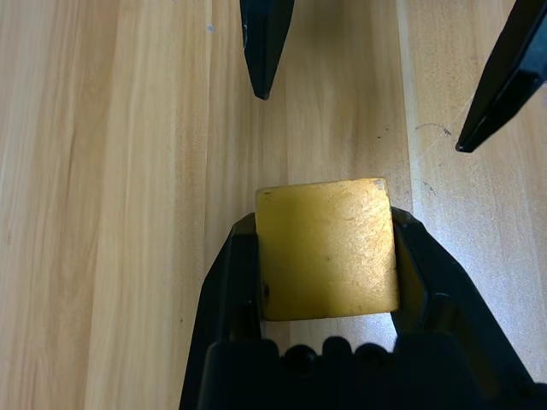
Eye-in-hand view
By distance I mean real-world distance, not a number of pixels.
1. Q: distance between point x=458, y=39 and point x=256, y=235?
~0.220 meters
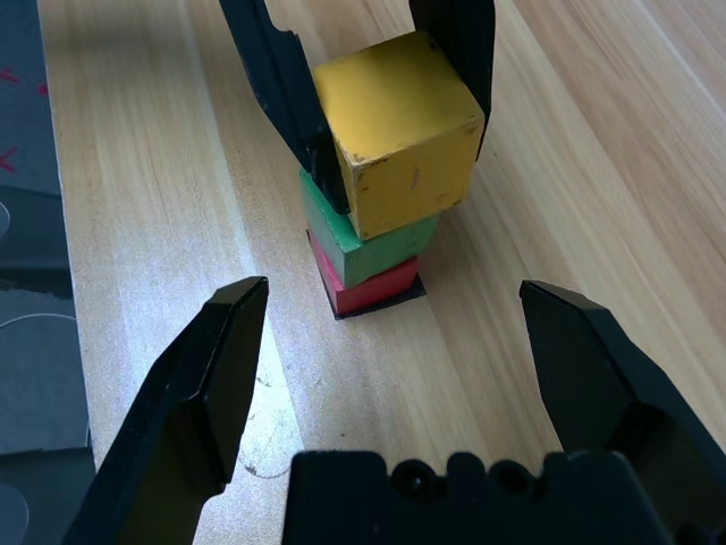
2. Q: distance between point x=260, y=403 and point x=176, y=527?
~0.134 meters
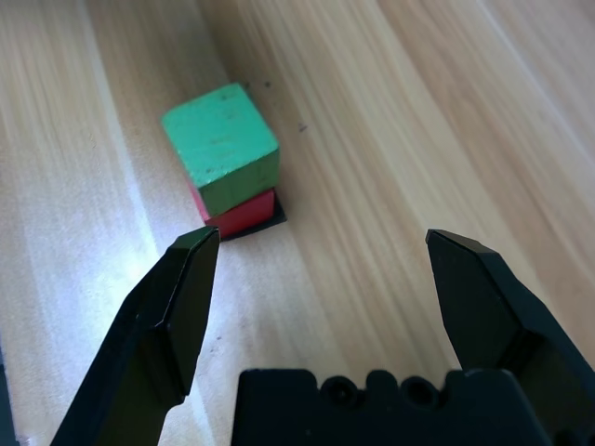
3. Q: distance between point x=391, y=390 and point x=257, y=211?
~0.157 meters
